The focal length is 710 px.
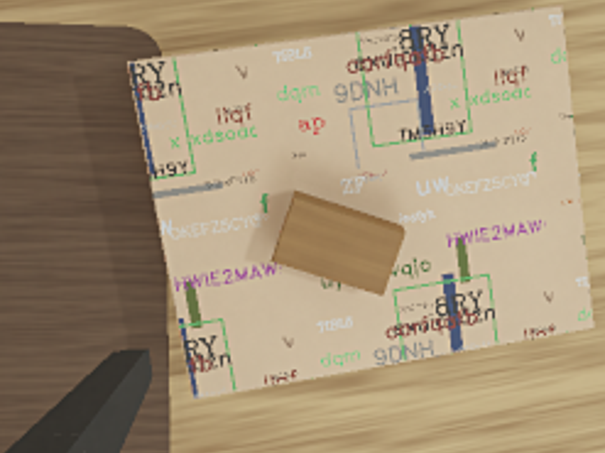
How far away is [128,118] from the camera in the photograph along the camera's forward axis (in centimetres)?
32.7

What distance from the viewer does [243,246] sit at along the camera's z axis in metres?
0.29

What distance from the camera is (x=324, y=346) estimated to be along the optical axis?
30.3 cm

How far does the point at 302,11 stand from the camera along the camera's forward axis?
0.32 m

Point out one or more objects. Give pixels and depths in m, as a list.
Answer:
- block (339,243): 0.277 m
- box (385,150): 0.285 m

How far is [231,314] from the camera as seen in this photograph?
301 millimetres

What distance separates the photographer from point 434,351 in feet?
0.99

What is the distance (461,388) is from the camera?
13.80 inches
